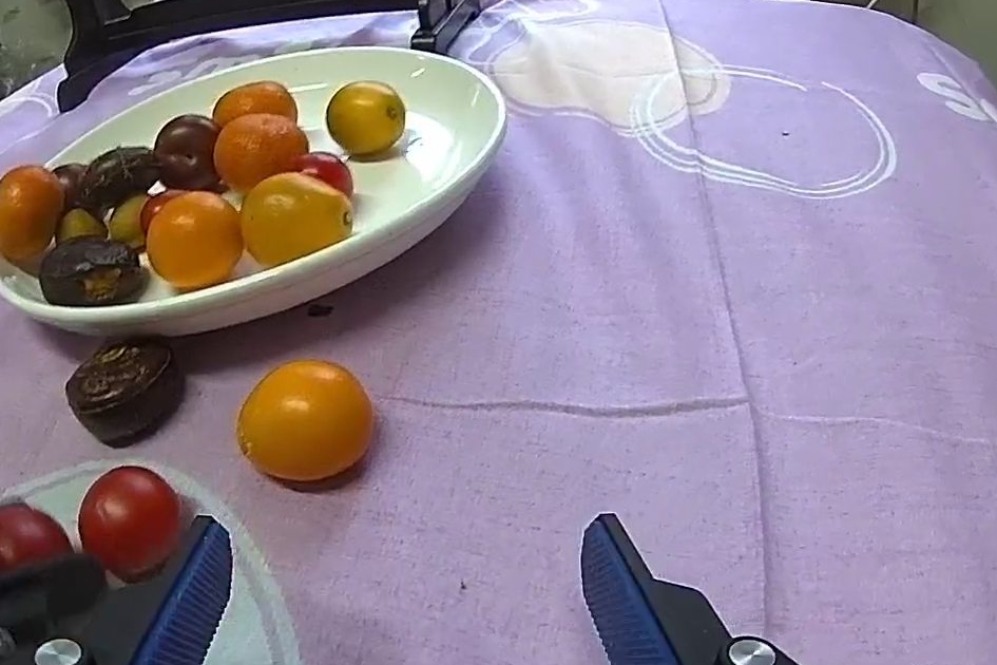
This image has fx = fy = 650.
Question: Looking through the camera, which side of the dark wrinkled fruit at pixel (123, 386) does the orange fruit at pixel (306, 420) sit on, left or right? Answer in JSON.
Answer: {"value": "right"}

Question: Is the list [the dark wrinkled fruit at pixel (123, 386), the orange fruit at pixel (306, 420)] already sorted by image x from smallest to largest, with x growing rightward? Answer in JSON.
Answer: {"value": "yes"}

